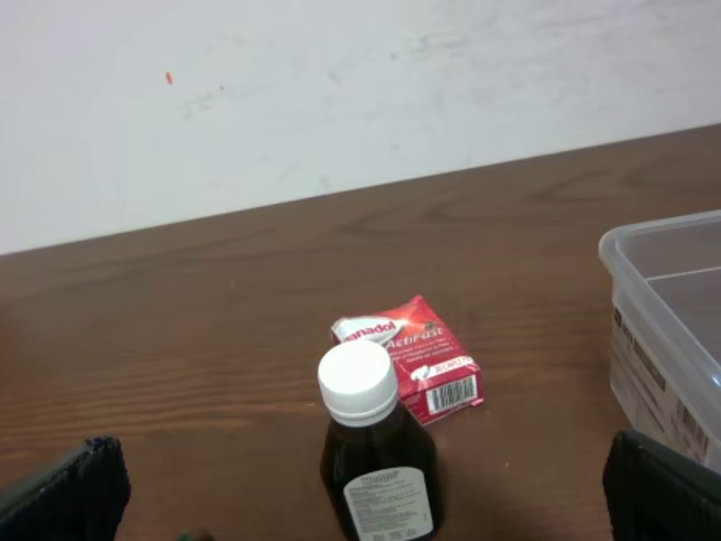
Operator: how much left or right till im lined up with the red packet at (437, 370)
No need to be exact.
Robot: Roughly 2 inches to the right for the red packet at (437, 370).
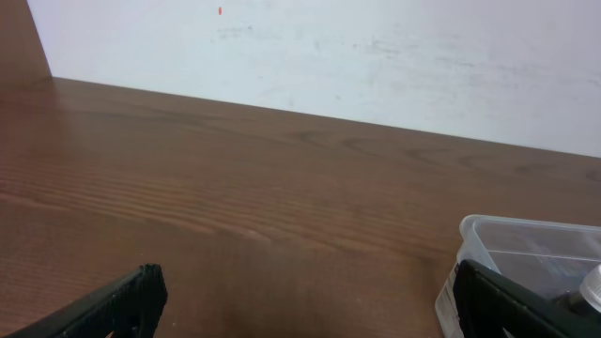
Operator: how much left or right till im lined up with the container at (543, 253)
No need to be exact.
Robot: Roughly 8 inches to the right for the container at (543, 253).
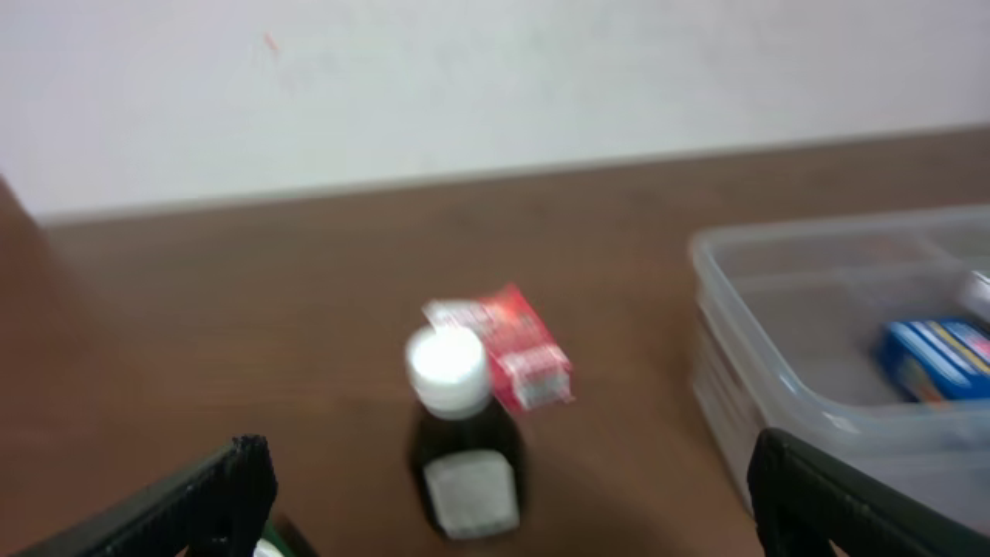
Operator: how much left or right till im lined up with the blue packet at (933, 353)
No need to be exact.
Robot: Roughly 9 inches to the right for the blue packet at (933, 353).
